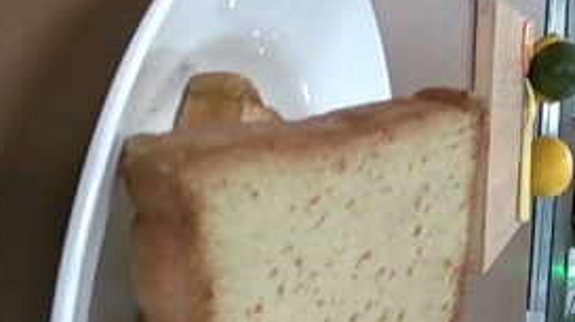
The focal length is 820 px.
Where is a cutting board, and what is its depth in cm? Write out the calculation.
Position in the image: (504, 32)
Edge pixels: (496, 258), (504, 3)
Size in pixels = √((504 - 496)² + (258 - 3)²) = 255 px
Real size ≈ 23.7 cm
Depth = focal length · real size / size in pixels = 820 · 23.7 / 255 = 76.2 cm
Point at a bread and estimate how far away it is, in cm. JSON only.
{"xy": [302, 247], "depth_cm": 17.9}
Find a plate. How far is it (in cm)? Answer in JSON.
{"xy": [264, 1], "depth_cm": 22.4}
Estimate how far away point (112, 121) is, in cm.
13.7
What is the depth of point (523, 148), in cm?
90.8
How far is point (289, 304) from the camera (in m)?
0.179
